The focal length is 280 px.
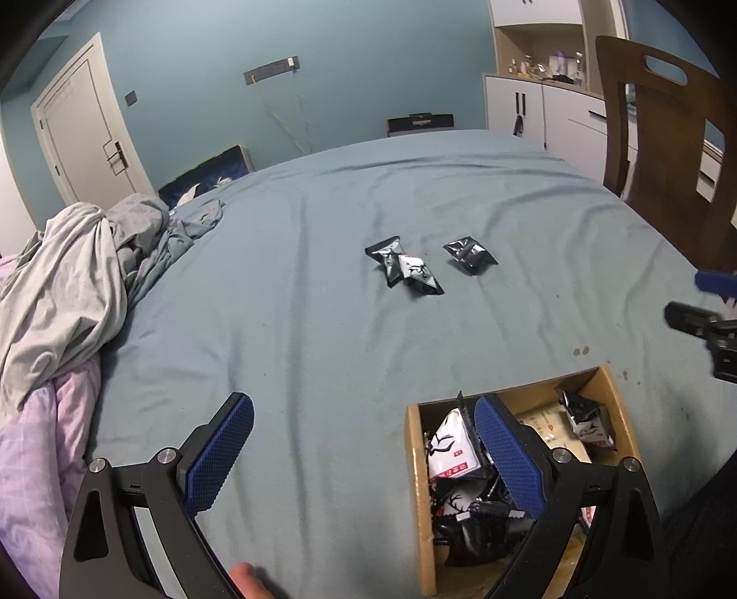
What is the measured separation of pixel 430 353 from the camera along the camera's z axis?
0.962 ft

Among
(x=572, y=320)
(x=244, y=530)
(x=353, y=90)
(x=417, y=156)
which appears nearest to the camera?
(x=244, y=530)

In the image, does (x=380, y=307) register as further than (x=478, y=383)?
Yes

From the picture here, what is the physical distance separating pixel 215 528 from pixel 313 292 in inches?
12.34

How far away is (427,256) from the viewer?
1.296ft

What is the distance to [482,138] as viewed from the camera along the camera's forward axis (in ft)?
2.540

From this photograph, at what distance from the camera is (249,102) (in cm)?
128.7

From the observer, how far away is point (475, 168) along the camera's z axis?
0.584 meters

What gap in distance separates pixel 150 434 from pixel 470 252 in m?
0.485

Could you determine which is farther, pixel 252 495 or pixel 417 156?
pixel 417 156

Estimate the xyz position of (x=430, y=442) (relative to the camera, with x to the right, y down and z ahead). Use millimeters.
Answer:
(42, 82, 166)

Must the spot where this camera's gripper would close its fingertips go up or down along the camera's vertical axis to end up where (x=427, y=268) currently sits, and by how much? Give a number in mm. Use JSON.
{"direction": "up", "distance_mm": 91}

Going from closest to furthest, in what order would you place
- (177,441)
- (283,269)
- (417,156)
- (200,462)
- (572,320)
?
(200,462)
(177,441)
(572,320)
(283,269)
(417,156)

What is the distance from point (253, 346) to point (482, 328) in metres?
0.273

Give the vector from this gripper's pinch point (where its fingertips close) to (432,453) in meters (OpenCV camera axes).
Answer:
(0.042, 0.052, 0.029)

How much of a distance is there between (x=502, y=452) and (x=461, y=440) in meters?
0.078

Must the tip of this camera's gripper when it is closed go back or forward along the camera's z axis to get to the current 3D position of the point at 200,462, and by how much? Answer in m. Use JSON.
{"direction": "back", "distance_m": 0.067}

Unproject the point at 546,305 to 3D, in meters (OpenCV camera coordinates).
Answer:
(0.227, -0.012, 0.305)

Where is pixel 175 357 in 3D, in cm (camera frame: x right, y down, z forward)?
(-27.2, 6.1, 34.0)

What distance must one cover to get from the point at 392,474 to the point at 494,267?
293 millimetres

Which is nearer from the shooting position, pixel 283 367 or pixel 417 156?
pixel 283 367

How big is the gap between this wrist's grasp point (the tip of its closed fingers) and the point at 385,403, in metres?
0.144

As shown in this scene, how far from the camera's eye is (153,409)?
0.287m

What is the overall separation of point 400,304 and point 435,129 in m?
1.651

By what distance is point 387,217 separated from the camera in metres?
0.481

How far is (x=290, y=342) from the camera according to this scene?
328mm

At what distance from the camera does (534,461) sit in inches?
2.52
